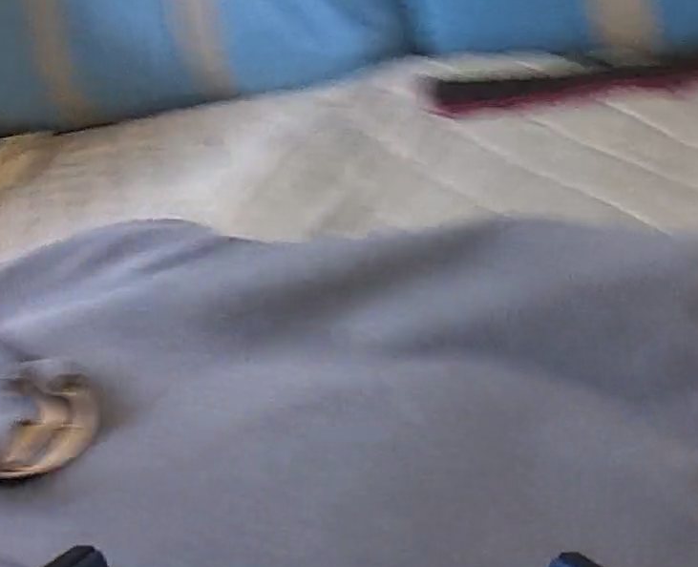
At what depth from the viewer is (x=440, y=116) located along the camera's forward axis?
49.6cm

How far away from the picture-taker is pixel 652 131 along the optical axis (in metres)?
0.395

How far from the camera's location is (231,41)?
2.169 feet

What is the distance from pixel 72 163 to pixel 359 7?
0.346 m

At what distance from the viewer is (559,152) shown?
0.404 m

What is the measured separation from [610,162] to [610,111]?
0.075 m

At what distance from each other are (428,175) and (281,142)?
134 mm

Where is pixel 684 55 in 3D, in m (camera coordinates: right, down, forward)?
(0.234, -0.168, 0.445)

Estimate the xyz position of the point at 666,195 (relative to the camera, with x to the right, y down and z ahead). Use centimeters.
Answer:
(15.8, -4.8, 32.8)

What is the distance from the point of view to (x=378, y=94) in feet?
1.825

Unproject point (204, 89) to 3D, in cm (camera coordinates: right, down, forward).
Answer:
(-14.6, -20.3, 70.4)

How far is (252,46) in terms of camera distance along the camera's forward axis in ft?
2.147

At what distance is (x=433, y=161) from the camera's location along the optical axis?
1.446 feet

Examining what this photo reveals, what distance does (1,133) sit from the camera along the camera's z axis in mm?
813

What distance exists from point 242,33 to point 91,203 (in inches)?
8.60

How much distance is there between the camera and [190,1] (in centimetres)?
65.5
